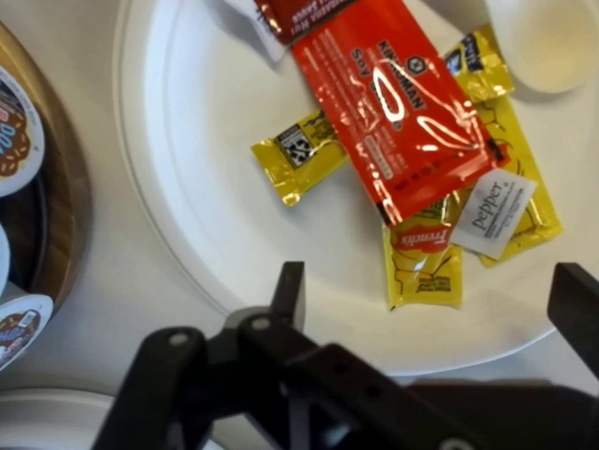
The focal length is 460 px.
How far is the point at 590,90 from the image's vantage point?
0.579 feet

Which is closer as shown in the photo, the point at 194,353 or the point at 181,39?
the point at 194,353

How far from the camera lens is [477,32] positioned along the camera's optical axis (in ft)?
0.561

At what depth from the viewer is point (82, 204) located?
0.203 metres

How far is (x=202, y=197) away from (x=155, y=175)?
21mm

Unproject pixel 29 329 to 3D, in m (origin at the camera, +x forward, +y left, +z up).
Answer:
(0.186, 0.103, -0.040)

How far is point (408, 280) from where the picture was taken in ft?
0.672

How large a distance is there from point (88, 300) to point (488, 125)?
0.652 feet

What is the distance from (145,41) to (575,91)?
168 millimetres

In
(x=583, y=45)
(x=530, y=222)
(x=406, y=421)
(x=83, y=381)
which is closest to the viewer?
(x=406, y=421)

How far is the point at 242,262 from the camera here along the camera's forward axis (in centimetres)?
20.4

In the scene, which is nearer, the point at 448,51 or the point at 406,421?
the point at 406,421

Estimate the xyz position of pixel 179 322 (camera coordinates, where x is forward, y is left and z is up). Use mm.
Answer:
(228, 58, -48)

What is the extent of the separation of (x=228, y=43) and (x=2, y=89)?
0.255 feet

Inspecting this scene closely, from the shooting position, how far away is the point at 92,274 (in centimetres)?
22.3

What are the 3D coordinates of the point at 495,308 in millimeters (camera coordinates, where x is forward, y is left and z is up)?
(201, -89, -38)

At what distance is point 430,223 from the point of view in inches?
7.72

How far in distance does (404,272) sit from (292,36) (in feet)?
0.359

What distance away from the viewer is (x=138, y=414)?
8.8 centimetres

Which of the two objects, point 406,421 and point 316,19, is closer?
point 406,421

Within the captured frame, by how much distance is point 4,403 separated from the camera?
0.226 metres

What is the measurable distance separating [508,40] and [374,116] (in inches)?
2.35

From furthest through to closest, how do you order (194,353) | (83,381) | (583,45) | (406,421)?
(83,381) > (583,45) > (194,353) > (406,421)
